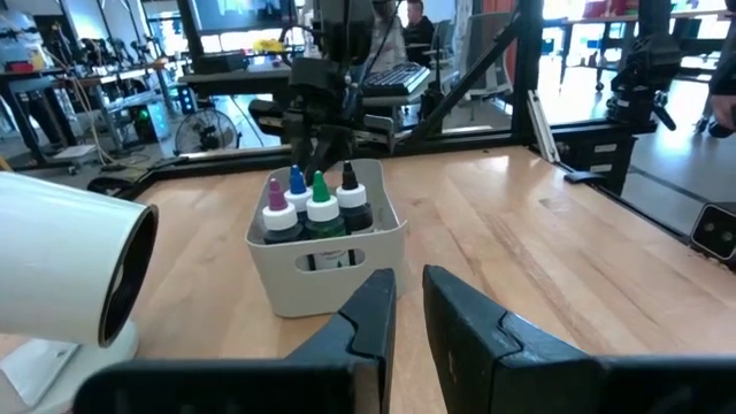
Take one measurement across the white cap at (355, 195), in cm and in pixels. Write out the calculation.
Actual size ≈ 2.7 cm
Edges: (337, 198), (366, 194)
Size in pixels = √((366 − 337)² + (198 − 194)²) = 29 px
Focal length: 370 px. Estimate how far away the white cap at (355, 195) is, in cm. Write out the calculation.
Distance = focal length × actual size ÷ size in pixels = 370 × 2.7 ÷ 29 = 34.4 cm
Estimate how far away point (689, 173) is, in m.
2.786
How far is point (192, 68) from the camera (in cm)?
122.8
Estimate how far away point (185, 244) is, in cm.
48.7
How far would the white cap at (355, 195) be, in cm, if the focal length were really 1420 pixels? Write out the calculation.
Distance = focal length × actual size ÷ size in pixels = 1420 × 2.7 ÷ 29 = 132.2 cm
